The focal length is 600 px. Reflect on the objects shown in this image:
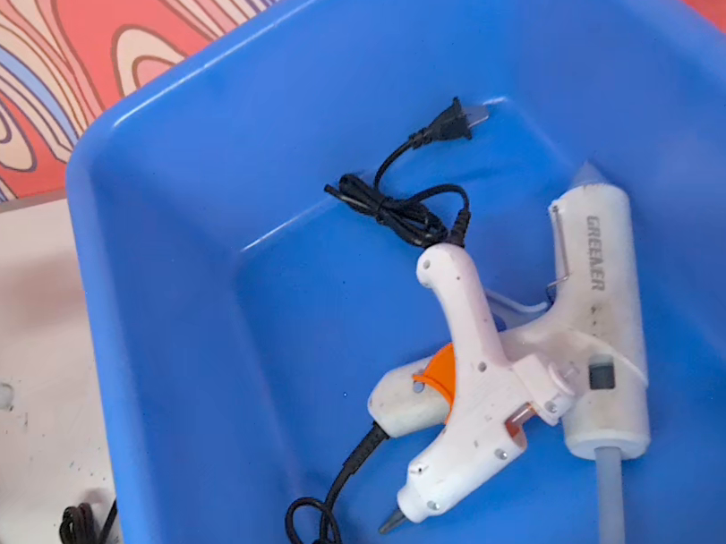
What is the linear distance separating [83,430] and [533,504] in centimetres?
31.7

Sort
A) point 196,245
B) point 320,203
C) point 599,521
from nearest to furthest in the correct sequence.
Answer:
point 599,521
point 196,245
point 320,203

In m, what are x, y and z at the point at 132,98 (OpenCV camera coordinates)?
(-0.139, -0.096, 0.390)

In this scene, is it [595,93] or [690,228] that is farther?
[595,93]

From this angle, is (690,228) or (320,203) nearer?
(690,228)

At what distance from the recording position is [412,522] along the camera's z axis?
315 millimetres

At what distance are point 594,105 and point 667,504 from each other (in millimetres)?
212

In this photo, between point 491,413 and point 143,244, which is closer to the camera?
point 491,413

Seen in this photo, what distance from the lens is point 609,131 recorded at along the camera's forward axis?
353 mm

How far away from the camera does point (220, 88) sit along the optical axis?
0.40 m

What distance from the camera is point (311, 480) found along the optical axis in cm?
34.7

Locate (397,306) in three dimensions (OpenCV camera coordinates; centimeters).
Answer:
(2.4, 2.3, 39.6)

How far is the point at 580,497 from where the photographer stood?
0.964 feet

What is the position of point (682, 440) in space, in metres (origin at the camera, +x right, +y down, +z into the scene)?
(0.165, 0.082, 0.293)

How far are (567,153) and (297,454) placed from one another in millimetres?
256

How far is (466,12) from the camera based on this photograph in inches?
16.38

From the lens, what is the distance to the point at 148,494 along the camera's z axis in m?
0.24

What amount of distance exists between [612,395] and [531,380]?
4.0 centimetres

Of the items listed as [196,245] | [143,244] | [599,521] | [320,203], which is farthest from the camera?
[320,203]

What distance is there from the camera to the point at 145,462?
0.25 meters

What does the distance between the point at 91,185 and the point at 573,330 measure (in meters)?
0.28

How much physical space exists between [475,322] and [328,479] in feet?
0.41

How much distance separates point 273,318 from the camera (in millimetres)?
422
